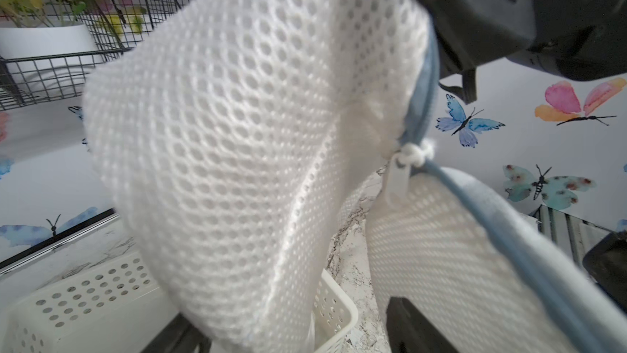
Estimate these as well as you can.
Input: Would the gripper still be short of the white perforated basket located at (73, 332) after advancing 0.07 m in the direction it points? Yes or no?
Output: yes
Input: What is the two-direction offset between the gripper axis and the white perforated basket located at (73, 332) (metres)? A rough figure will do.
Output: Move the gripper 0.30 m left and 0.24 m down.
